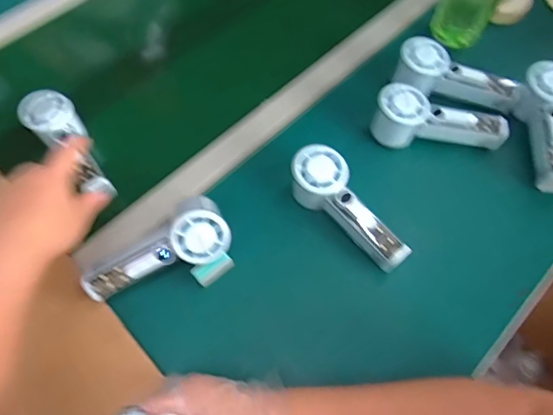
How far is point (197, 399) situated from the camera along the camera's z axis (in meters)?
0.340

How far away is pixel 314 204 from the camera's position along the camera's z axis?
486mm

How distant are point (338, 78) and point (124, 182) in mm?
1139

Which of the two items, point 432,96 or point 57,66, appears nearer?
point 432,96

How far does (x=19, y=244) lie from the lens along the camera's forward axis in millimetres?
359

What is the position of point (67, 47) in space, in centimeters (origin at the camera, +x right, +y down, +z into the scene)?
(-63.6, -48.7, 127.9)

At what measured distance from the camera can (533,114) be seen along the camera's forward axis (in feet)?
1.639

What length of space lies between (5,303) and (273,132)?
33.6 cm

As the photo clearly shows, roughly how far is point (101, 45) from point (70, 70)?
14.3cm

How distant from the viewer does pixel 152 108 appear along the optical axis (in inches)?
54.76

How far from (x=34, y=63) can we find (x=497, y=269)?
4.546 ft

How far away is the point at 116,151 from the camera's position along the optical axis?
1.477 metres

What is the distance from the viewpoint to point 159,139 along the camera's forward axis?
4.778 ft

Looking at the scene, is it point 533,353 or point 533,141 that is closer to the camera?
point 533,141

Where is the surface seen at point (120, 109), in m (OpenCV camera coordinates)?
(-0.520, -0.327, 1.404)

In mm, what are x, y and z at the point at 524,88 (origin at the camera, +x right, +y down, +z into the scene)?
(300, -144, 506)

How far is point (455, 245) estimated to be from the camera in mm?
555

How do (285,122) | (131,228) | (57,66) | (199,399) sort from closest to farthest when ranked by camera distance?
(199,399) < (131,228) < (285,122) < (57,66)

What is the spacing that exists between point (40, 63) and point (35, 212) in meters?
1.154

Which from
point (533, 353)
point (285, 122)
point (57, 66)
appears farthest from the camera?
point (57, 66)

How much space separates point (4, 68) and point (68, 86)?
176 mm

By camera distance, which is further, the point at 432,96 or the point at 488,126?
the point at 432,96

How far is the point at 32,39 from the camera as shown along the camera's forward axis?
1.255m
